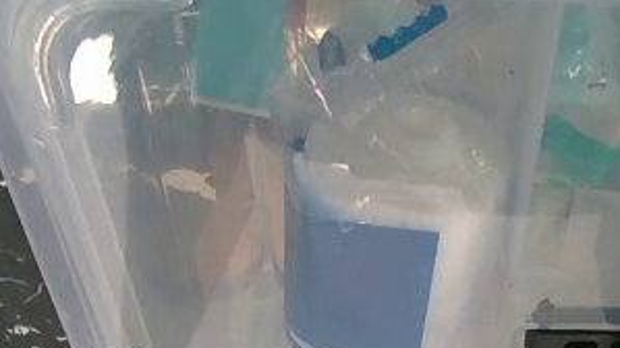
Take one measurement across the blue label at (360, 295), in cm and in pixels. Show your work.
Actual span ~ 2.4 cm
Edge pixels: (287, 283), (428, 307)
Span in pixels = sqrt((428 - 287)**2 + (307 - 283)**2) = 143 px
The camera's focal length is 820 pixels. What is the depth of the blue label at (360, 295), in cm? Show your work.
Distance = focal length * actual span / span in pixels = 820 * 2.4 / 143 = 13.8 cm
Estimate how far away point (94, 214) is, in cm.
13.0
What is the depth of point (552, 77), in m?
0.106
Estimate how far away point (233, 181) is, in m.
0.124
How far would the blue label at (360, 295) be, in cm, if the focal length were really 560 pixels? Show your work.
Distance = focal length * actual span / span in pixels = 560 * 2.4 / 143 = 9.4 cm
